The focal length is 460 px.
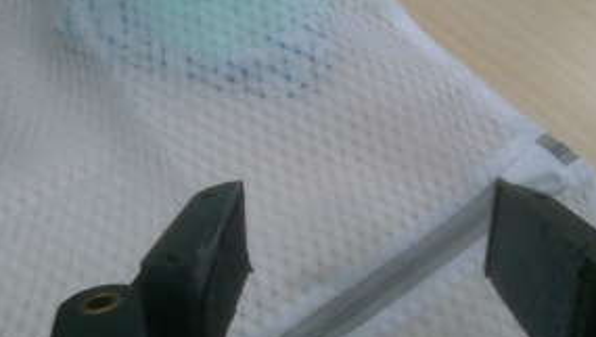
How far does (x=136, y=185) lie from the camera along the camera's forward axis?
20.5cm

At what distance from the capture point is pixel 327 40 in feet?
0.756

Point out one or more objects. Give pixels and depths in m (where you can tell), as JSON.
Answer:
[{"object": "white mesh bag", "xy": [40, 160]}, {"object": "grey zipper", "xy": [375, 285], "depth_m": 0.174}]

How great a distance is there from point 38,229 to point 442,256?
16.9 cm

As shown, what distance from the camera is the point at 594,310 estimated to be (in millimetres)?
68

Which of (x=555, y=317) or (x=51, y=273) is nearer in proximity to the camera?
(x=555, y=317)

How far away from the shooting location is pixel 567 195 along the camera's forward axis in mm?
187

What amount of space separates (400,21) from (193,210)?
0.187 meters

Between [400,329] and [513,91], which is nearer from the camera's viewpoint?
[400,329]

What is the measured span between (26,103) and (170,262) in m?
0.205

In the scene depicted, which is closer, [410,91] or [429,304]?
[429,304]

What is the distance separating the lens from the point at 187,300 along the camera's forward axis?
70 millimetres

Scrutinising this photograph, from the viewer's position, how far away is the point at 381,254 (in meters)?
0.181

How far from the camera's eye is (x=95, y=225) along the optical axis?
0.645ft

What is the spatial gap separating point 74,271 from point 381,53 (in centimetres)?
17.1

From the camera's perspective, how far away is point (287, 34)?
0.231m

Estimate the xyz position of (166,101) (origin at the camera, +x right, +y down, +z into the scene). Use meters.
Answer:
(-0.063, -0.032, 0.224)

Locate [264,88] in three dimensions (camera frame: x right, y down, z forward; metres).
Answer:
(-0.016, -0.038, 0.221)
